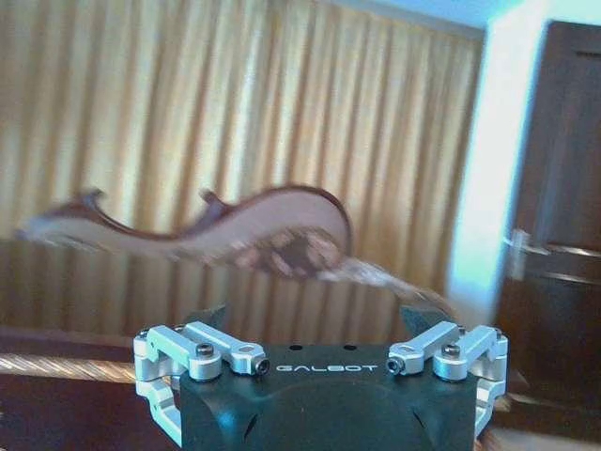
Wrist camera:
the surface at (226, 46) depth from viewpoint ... 2.4m
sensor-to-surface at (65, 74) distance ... 2.3m
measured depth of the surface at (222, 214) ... 2.0m
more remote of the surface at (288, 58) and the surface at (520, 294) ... the surface at (288, 58)
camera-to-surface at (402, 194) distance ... 2.7m
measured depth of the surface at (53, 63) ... 2.3m
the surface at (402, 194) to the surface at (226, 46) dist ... 1.6m
